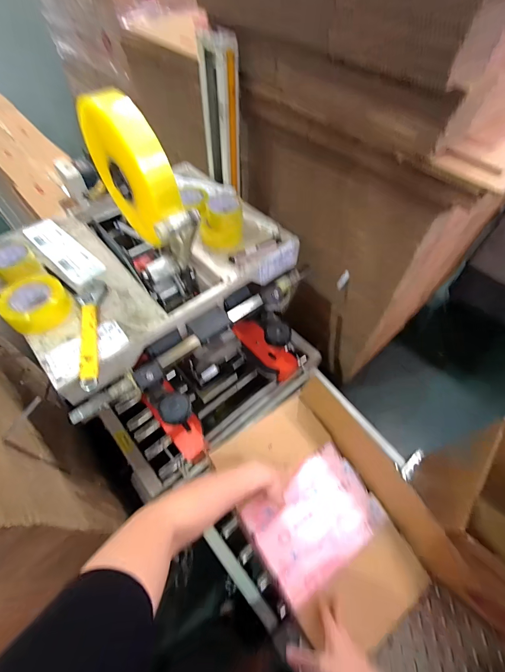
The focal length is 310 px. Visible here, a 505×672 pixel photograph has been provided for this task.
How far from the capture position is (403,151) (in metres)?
0.637

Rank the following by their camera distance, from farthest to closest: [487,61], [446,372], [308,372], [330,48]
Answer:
[446,372], [308,372], [330,48], [487,61]

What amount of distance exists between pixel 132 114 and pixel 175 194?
0.124 meters

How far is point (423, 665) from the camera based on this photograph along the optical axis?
2.361 ft

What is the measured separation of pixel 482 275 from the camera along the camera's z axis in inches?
64.20

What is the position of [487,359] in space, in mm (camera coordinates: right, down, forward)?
(1262, 126, 1664)

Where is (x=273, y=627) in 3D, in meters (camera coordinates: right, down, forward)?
(0.053, 0.708, 0.761)

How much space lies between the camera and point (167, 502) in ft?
1.290

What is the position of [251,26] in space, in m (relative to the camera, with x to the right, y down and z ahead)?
(-0.001, -0.712, 0.720)

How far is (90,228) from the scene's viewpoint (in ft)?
2.897

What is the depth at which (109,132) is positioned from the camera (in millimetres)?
514

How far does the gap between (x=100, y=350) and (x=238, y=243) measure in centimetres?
45.3

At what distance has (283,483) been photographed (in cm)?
62.3

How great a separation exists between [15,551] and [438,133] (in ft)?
3.341

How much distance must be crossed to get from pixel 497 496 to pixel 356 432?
0.523 m

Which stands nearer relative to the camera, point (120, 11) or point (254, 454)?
point (254, 454)

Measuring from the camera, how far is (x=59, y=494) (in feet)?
2.091

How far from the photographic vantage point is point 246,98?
0.896 metres

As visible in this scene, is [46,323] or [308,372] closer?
[46,323]

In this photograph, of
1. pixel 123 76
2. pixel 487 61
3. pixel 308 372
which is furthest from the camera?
pixel 123 76

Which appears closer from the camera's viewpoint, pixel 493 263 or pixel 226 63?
pixel 226 63

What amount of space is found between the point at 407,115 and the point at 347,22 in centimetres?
20.2

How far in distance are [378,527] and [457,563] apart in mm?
137
